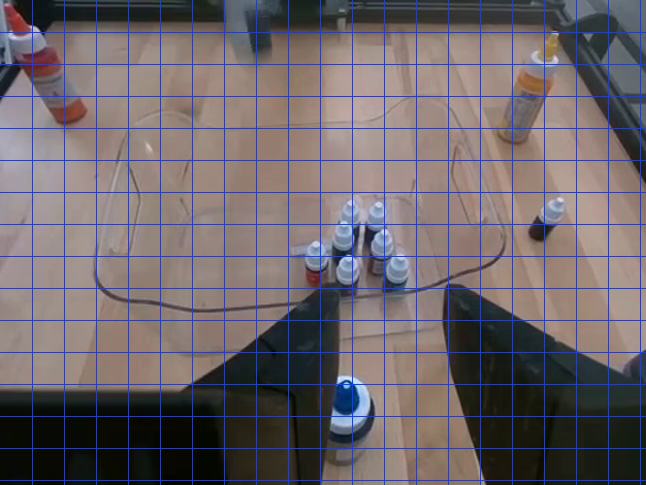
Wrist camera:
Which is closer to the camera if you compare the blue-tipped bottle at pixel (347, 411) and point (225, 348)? blue-tipped bottle at pixel (347, 411)
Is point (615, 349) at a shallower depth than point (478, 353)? No
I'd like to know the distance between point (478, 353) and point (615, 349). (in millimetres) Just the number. 339
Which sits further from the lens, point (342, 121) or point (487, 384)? point (342, 121)
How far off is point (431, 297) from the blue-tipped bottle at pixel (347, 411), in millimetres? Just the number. 165
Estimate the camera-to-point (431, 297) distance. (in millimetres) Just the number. 369
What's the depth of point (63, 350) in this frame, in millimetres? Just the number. 343
